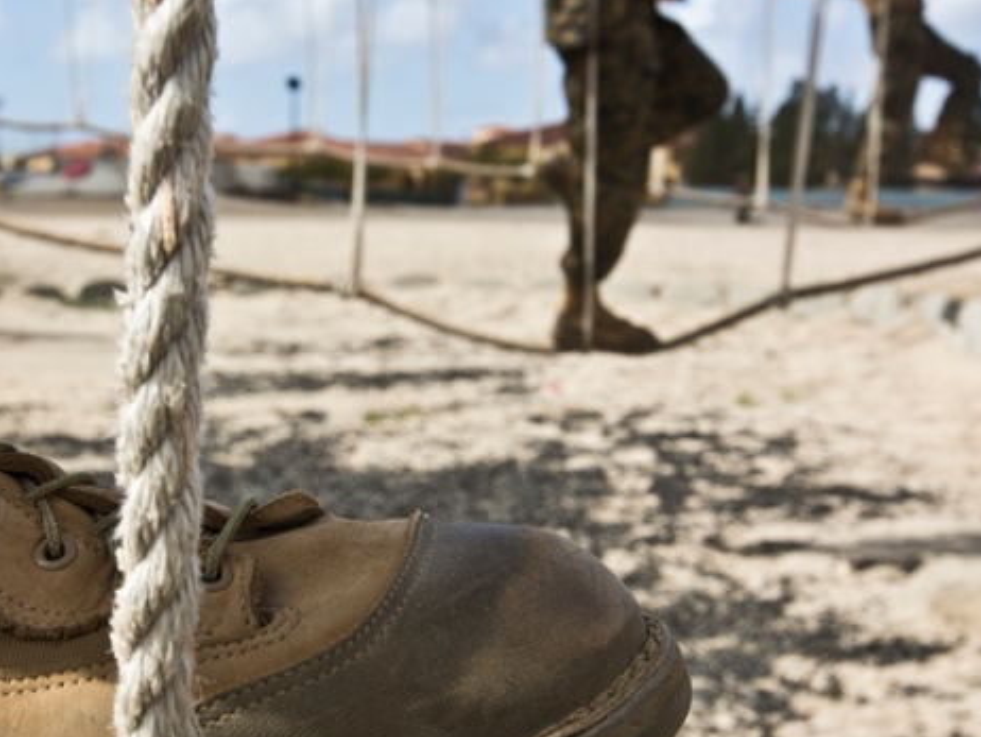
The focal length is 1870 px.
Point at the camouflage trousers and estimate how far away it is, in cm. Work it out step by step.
Position in the image: (627, 126)
Endpoints: (568, 279), (669, 20)
Size in pixels = sqrt((669 - 568)^2 + (279 - 20)^2) = 278 px
Physical size ≈ 65.6 cm
Distance = focal length * physical size / size in pixels = 1870 * 65.6 / 278 = 441.3 cm
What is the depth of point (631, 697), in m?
1.30
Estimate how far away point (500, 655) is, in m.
1.28
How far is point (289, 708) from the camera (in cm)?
126.3
